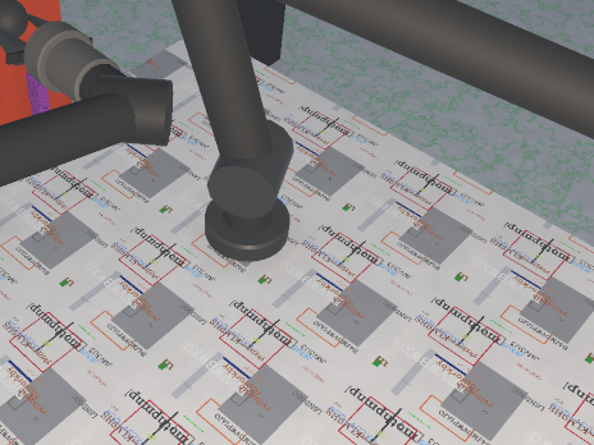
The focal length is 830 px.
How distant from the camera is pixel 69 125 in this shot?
814 mm

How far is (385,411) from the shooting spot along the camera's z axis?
1.068 meters

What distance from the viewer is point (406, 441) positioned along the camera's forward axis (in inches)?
41.00

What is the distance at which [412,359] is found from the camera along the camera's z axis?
1126mm
